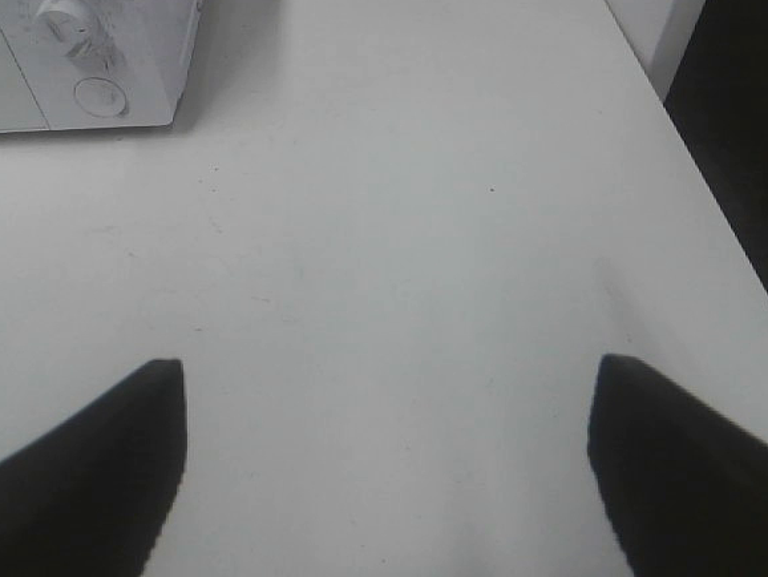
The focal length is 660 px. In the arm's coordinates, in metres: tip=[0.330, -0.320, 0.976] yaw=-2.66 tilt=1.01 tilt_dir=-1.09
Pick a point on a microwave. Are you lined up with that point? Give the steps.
Microwave: pixel (85, 32)
Where the gripper would land if it went straight down: below the image
Offset right in the image ≈ -0.189 m
Offset up in the image ≈ 0.319 m
Image right, in the arm's axes = (cos(yaw), sin(yaw)) = (cos(-2.66), sin(-2.66)) = (-0.886, -0.463)
Image up, in the arm's axes = (-sin(yaw), cos(yaw)) = (0.463, -0.886)
Move = offset right × image right + offset up × image up = -0.189 × (-0.886, -0.463) + 0.319 × (0.463, -0.886) = (0.315, -0.195) m
Goal = tip + move = (0.330, -0.320) + (0.315, -0.195) = (0.645, -0.515) m
Distance to move = √(0.315² + (-0.195)²) = 0.370 m
Lined up (within 0.02 m)? 0.370 ≥ 0.02, so no
